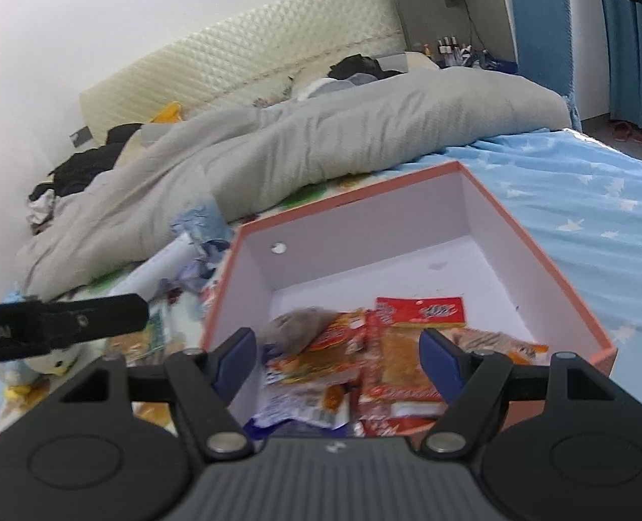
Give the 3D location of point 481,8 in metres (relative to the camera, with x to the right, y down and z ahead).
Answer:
(0.809, -1.289, 1.459)

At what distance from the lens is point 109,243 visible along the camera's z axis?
0.75 m

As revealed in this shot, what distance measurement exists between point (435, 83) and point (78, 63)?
2.02m

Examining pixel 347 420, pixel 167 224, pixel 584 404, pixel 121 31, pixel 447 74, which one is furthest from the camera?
pixel 121 31

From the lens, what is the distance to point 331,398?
0.33 m

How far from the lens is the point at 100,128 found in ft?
5.79

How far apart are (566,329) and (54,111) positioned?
2.55m

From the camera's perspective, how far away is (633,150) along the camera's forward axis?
142.7 cm

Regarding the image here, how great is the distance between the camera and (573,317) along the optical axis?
0.22 meters

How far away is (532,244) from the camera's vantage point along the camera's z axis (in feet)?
0.90

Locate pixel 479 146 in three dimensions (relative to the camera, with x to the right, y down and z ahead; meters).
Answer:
(0.327, -0.235, 0.698)

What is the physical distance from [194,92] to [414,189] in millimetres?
1700

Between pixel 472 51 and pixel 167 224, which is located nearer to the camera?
pixel 167 224

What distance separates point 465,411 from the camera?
0.213 feet

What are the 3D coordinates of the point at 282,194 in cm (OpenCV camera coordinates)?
(-8.3, -14.0, 77.9)

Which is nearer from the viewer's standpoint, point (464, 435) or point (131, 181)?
point (464, 435)

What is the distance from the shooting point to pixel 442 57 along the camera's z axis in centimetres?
174.7

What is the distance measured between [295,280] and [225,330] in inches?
7.38

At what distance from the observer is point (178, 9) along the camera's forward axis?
1572 mm

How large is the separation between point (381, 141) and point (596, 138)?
175.8 cm

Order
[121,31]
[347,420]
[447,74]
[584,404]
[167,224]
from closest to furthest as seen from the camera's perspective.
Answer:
[584,404] < [347,420] < [167,224] < [447,74] < [121,31]

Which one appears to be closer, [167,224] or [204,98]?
[167,224]

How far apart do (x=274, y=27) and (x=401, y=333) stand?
1.81 metres
